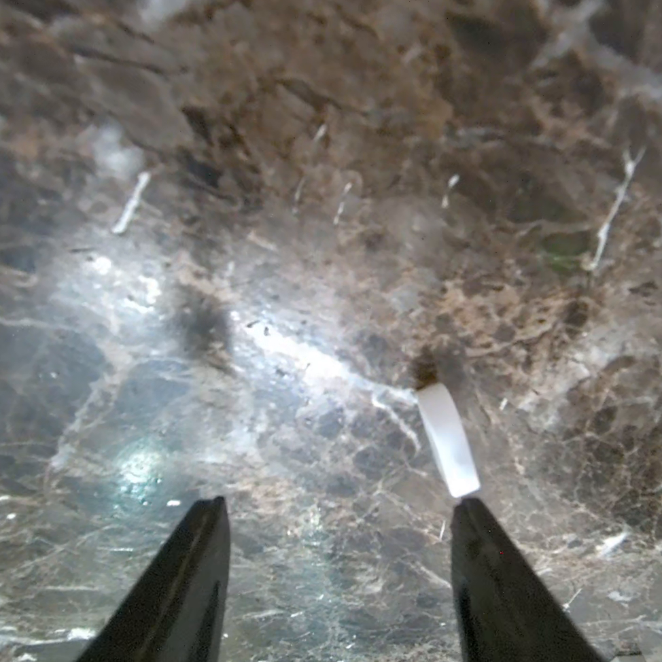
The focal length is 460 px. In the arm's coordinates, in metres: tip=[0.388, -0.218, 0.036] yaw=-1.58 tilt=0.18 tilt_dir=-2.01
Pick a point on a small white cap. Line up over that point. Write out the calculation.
Small white cap: pixel (443, 423)
Going straight down, the gripper lands at: (320, 431)
Error right in the picture ≈ 0.025 m
Error up in the picture ≈ 0.013 m
Picture right, in the arm's axes = (cos(yaw), sin(yaw)) = (cos(-1.58), sin(-1.58)) = (-0.009, -1.000)
Picture up, in the arm's axes = (-sin(yaw), cos(yaw)) = (1.000, -0.009)
Move = error right × picture right + error up × picture up = 0.025 × (-0.009, -1.000) + 0.013 × (1.000, -0.009) = (0.013, -0.025) m
New position = tip + move = (0.388, -0.218) + (0.013, -0.025) = (0.401, -0.243) m
Length of the move = √(0.013² + (-0.025)²) = 0.028 m
Lined up before moving (within 0.02 m)? 0.028 ≥ 0.02, so no
